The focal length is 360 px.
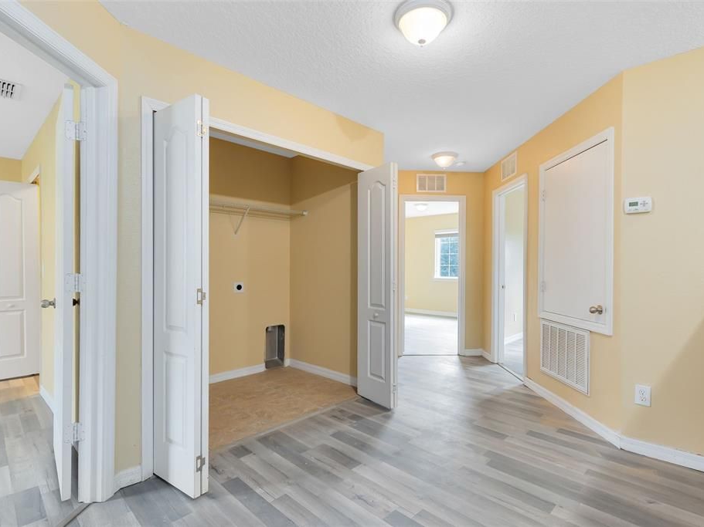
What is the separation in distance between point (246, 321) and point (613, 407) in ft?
11.8

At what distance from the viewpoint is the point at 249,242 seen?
14.2ft

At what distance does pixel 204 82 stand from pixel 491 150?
10.5 ft

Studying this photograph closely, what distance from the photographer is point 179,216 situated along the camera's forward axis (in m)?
2.03

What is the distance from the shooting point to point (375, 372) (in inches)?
133

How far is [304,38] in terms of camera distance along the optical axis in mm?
2181

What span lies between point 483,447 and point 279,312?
286 cm

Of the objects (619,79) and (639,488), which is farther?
(619,79)

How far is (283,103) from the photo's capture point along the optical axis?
9.48 feet

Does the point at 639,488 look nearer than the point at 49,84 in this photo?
Yes

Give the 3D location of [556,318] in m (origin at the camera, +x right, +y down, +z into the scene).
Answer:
(1.90, 0.51, 3.26)

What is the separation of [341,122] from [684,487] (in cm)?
356

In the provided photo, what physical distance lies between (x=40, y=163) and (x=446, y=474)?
4448 mm

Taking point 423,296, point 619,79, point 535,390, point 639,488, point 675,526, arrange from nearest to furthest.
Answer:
point 675,526
point 639,488
point 619,79
point 535,390
point 423,296

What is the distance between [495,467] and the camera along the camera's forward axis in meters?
2.24

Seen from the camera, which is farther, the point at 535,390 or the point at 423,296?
the point at 423,296

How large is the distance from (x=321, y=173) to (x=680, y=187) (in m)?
3.25

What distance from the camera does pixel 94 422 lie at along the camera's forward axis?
1948mm

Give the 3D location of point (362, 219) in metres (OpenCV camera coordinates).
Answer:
(0.10, -0.43, 3.50)

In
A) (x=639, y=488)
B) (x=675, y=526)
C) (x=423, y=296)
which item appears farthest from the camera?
(x=423, y=296)

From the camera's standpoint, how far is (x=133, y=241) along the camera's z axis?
6.94 ft

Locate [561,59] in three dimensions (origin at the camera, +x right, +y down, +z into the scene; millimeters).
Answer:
(1374, -1336, 2296)

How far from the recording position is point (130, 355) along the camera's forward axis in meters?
2.10
